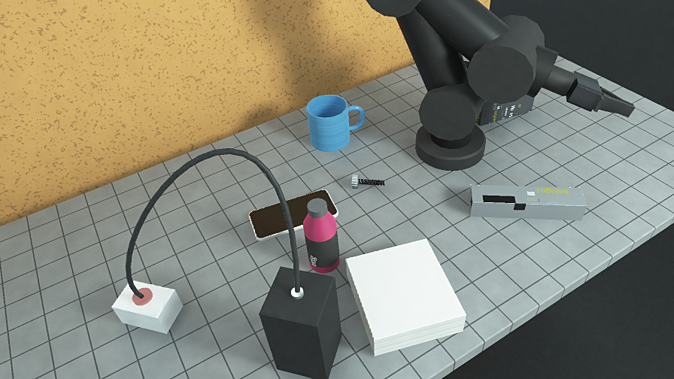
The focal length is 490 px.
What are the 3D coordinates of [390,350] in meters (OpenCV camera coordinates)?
(0.076, 0.230, 0.706)

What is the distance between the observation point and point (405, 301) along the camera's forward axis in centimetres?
71.7

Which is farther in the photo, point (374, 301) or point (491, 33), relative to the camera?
point (491, 33)

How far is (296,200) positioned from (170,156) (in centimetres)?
38.9

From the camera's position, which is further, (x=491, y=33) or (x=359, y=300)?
(x=491, y=33)

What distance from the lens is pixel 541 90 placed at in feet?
3.798

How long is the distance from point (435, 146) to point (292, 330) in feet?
1.711

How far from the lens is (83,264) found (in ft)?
2.853

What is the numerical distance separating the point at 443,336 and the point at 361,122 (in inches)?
19.80

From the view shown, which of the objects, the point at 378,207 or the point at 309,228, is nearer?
the point at 309,228

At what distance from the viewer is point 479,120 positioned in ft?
3.509

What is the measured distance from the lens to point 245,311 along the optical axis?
77.6 cm

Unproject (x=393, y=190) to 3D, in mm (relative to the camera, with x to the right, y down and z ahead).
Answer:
(109, 2, 950)

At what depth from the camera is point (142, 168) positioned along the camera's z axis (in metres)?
1.130

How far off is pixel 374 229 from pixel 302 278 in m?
0.276

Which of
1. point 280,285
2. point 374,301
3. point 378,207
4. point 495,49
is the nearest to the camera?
point 280,285

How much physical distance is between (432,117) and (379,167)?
151 millimetres

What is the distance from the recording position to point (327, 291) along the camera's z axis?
0.616 metres

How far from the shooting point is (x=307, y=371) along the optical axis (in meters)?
0.676

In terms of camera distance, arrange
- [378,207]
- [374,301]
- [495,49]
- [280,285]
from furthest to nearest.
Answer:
[378,207], [495,49], [374,301], [280,285]

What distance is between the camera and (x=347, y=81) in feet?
4.265

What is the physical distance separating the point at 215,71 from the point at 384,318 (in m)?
0.677

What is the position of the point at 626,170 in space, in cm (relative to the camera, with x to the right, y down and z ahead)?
(55.5, -3.7, 94.6)
